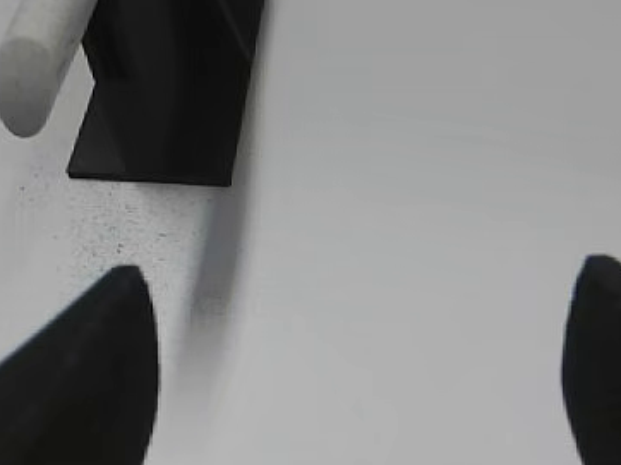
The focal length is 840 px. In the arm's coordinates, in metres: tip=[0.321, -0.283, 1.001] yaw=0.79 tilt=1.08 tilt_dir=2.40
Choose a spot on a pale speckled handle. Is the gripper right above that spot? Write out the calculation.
Pale speckled handle: at (42, 38)
Spot straight below the gripper: below the picture
Offset right in the picture ≈ -0.100 m
Offset up in the picture ≈ 0.132 m
Picture right, in the arm's axes = (cos(yaw), sin(yaw)) = (cos(0.79), sin(0.79)) = (0.704, 0.710)
Picture up, in the arm's axes = (-sin(yaw), cos(yaw)) = (-0.710, 0.704)
Move = offset right × picture right + offset up × picture up = -0.100 × (0.704, 0.710) + 0.132 × (-0.710, 0.704) = (-0.164, 0.022) m
Target = tip + move = (0.321, -0.283) + (-0.164, 0.022) = (0.157, -0.261) m
Length of the move = √((-0.164)² + 0.022²) = 0.165 m
Lined up (within 0.02 m)? 0.165 ≥ 0.02, so no
